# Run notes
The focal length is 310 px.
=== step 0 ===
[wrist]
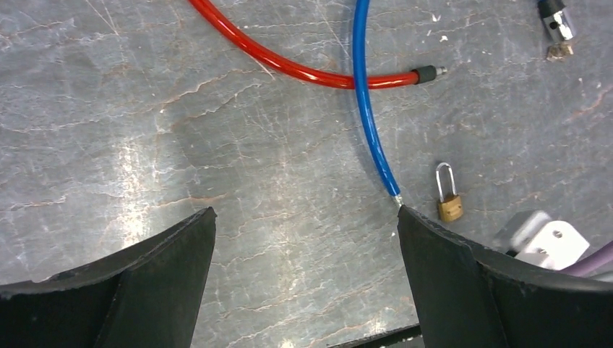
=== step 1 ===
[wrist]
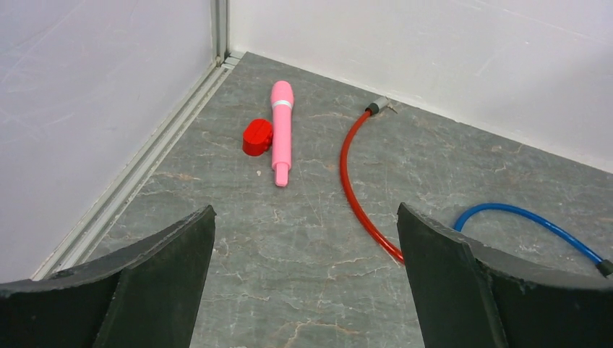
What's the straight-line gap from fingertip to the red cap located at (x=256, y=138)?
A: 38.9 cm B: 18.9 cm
A
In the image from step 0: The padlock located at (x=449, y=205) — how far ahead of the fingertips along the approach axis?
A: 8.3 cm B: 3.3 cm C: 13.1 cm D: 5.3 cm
C
